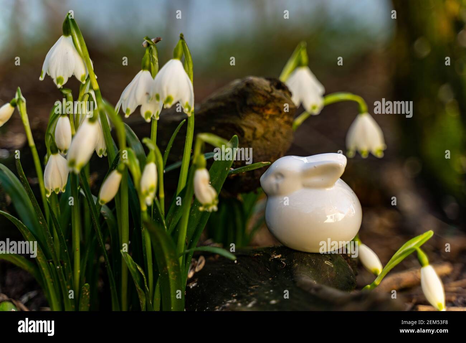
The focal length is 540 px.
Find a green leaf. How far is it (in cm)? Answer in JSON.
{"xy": [100, 241], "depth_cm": 23.0}
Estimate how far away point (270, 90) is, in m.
0.29
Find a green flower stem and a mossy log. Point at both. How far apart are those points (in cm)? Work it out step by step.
Green flower stem: pixel (110, 152), depth ≈ 22.4 cm
Mossy log: pixel (279, 283), depth ≈ 22.7 cm
Gap in the image plane ≈ 8.9 cm
Depth gap = 22.7 - 22.4 = 0.3 cm
Total distance = √(gap in the image plane² + depth gap²) = √(8.9² + 0.3²) = 8.9 cm
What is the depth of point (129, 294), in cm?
24.2
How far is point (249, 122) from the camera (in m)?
0.29
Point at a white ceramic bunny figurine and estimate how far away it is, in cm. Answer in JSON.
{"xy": [310, 202], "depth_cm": 23.7}
